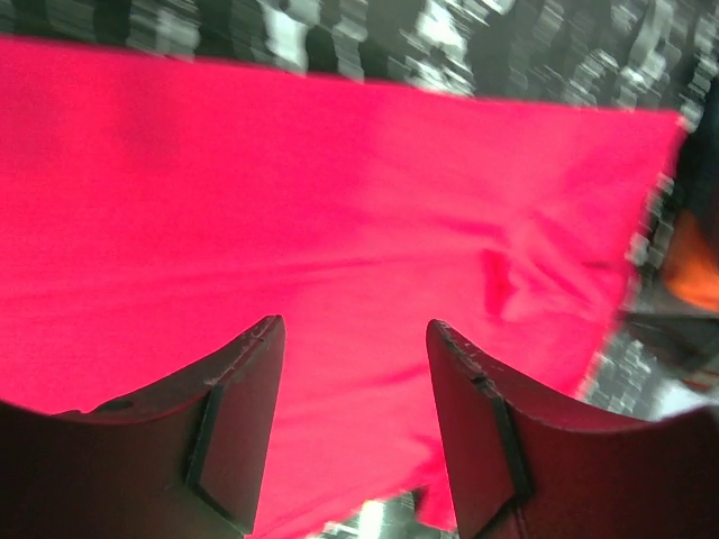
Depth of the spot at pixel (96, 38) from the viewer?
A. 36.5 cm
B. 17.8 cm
B. 17.8 cm
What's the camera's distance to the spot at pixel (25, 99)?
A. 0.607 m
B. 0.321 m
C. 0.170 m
C. 0.170 m
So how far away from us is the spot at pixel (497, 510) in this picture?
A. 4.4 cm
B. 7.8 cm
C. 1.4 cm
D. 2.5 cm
B. 7.8 cm
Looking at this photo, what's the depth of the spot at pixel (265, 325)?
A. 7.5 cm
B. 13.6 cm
B. 13.6 cm
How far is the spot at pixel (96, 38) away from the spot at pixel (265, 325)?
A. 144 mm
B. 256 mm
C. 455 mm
A. 144 mm
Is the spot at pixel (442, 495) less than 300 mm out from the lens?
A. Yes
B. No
B. No
